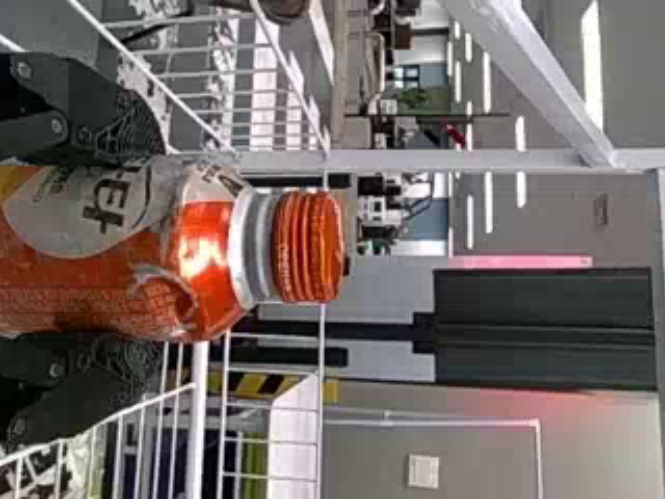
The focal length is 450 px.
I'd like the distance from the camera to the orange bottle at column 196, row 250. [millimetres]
138 millimetres.
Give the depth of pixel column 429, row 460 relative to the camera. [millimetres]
1849 millimetres.
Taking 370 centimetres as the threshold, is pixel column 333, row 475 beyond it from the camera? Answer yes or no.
No.
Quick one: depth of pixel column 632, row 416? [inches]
68.9 inches.
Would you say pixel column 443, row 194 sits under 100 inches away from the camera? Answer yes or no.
No.
